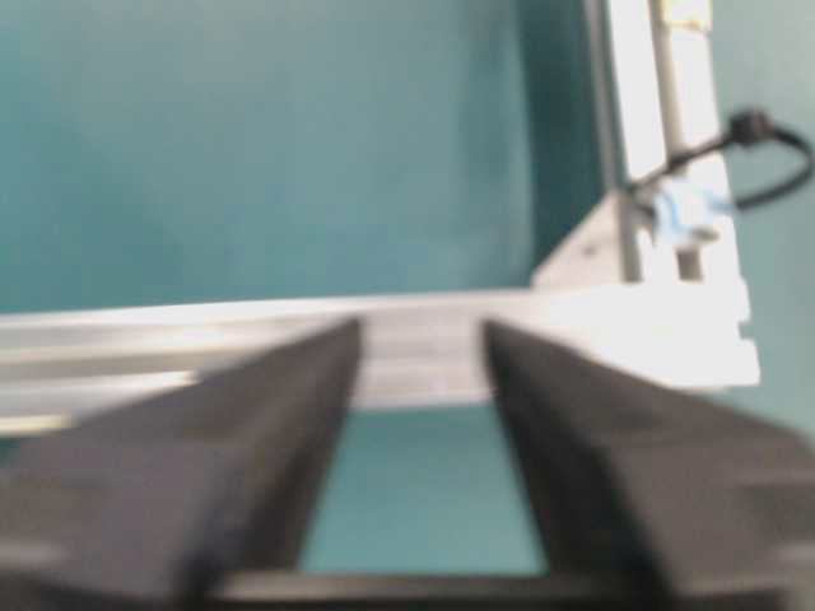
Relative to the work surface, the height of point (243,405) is 0.17 m.
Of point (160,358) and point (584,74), point (584,74) is lower.
